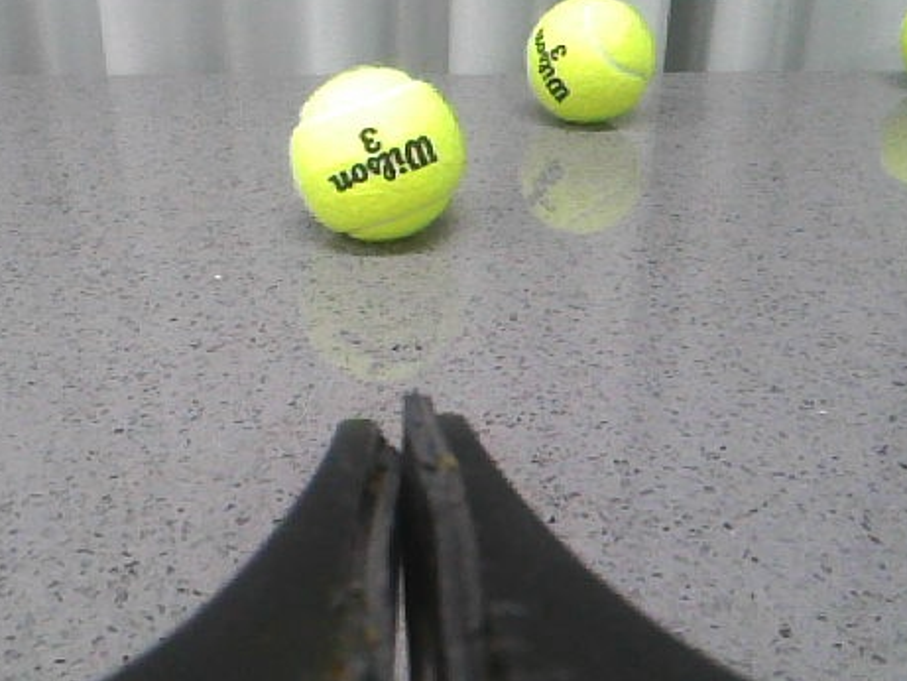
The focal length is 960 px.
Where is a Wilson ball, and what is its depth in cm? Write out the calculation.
Position in the image: (376, 138)
Edge pixels: (300, 121), (455, 189)
Apparent size = √((455 − 300)² + (189 − 121)²) = 169 px
Actual size ≈ 6.7 cm
Depth = focal length × actual size / apparent size = 960 × 6.7 / 169 = 38.1 cm
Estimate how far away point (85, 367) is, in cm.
31.0
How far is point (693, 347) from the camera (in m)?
0.31
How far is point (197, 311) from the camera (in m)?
0.34
